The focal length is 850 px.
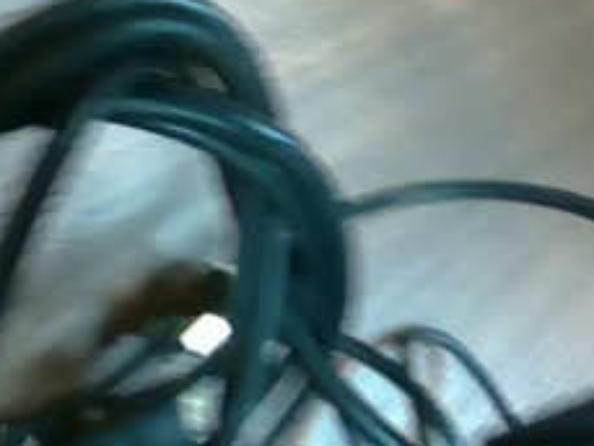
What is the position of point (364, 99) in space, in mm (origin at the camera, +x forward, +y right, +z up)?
(310, 23, 44)

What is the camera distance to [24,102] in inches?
5.59

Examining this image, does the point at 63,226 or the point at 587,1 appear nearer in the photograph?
the point at 63,226

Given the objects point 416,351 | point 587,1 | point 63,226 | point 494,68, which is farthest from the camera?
point 587,1

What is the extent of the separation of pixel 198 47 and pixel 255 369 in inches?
2.63

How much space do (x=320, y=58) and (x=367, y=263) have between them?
0.250ft

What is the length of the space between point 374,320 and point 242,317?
15.3 centimetres

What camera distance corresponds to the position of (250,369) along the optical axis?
174 millimetres

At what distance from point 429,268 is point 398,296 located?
0.92 inches

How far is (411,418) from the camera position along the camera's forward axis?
33.9 centimetres

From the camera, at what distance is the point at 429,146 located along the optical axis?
1.128 feet

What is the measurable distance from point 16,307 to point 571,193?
1.056 feet

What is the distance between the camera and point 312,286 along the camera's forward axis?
17.2 cm

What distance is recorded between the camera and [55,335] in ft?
0.69

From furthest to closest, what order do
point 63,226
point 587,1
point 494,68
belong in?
point 587,1 > point 494,68 > point 63,226

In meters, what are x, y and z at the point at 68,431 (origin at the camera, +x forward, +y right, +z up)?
(0.197, -0.055, -0.050)

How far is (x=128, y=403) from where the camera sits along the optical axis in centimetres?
20.6

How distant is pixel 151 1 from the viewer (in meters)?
0.15

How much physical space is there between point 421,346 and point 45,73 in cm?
23.7

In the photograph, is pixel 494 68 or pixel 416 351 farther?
pixel 494 68

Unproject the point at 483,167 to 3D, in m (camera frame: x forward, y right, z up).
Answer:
(0.379, 0.078, 0.024)

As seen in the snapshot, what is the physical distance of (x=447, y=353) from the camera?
360 millimetres
